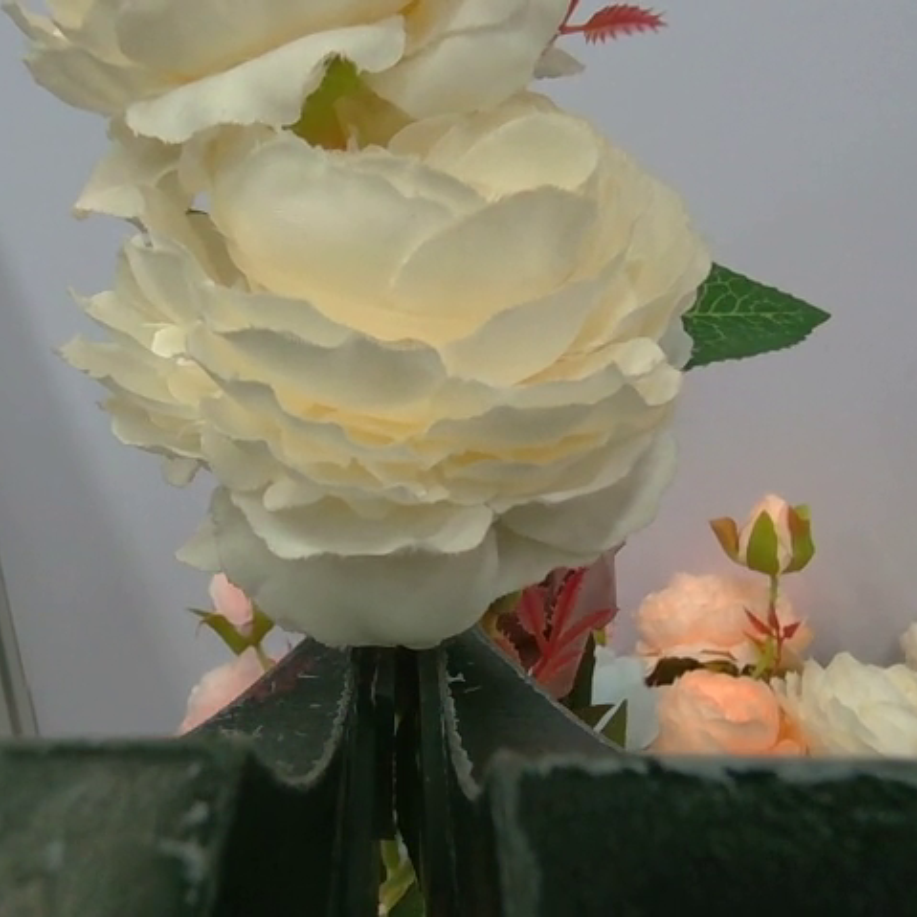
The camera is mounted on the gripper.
1. Suppose a depth-based mist overlay is applied to the picture. Which of the large cream-white flower at pixel (397, 345) or the cream-white bloom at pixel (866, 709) would be hidden more by the mist?
1. the cream-white bloom 2. the large cream-white flower
1. the cream-white bloom
2. Two claims: the large cream-white flower at pixel (397, 345) is to the left of the cream-white bloom, or the large cream-white flower at pixel (397, 345) is to the right of the cream-white bloom, from the camera's view. Which direction appears in the false claim: right or left?
1. right 2. left
1. right
3. Which of the large cream-white flower at pixel (397, 345) or the cream-white bloom would a ball rolled straight from the camera at constant speed take longer to hit, if aimed at each in turn?
1. the cream-white bloom 2. the large cream-white flower
1. the cream-white bloom
4. Which side should I shove the cream-white bloom from, right or left, so it slides out of the frame across the more distant side edge?
1. left 2. right
2. right
